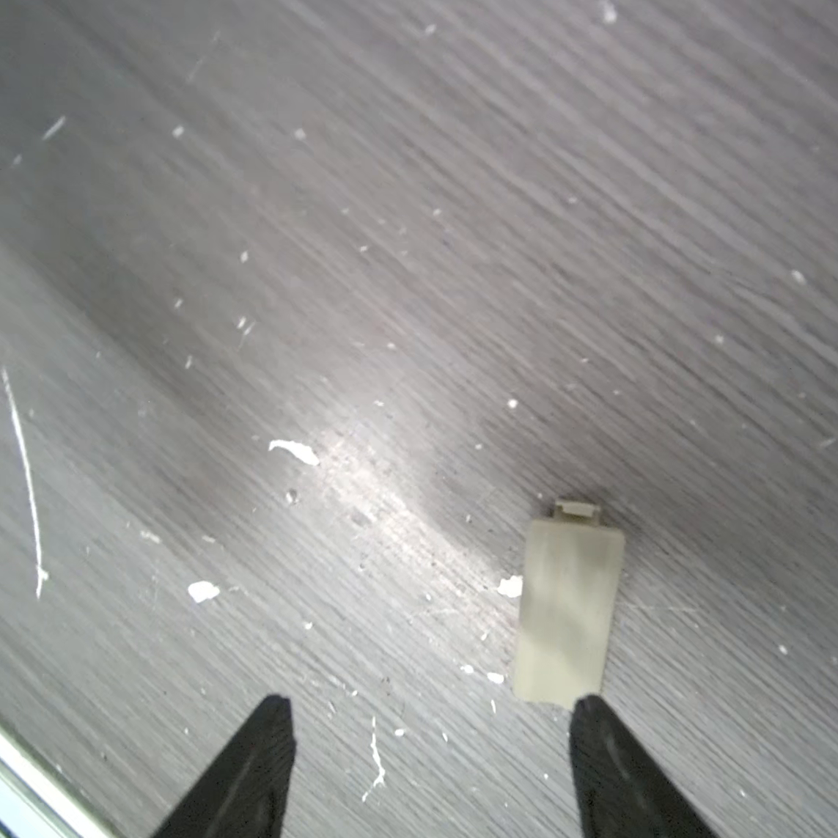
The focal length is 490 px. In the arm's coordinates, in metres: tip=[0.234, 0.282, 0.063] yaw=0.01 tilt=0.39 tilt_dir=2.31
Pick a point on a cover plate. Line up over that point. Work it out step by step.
Cover plate: pixel (566, 606)
Going straight down, the gripper lands at: (475, 590)
Error right in the image: about 0.026 m
Error up in the image: about 0.002 m
Image right, in the arm's axes = (cos(yaw), sin(yaw)) = (cos(0.01), sin(0.01)) = (1.000, 0.010)
Image up, in the arm's axes = (-sin(yaw), cos(yaw)) = (-0.010, 1.000)
Move = error right * image right + error up * image up = 0.026 * (1.000, 0.010) + 0.002 * (-0.010, 1.000) = (0.026, 0.002) m
Goal = tip + move = (0.234, 0.282) + (0.026, 0.002) = (0.260, 0.284) m
Distance to move = sqrt(0.026^2 + 0.002^2) = 0.026 m
Lined up before the move (within 0.02 m)? 0.026 >= 0.02, so no
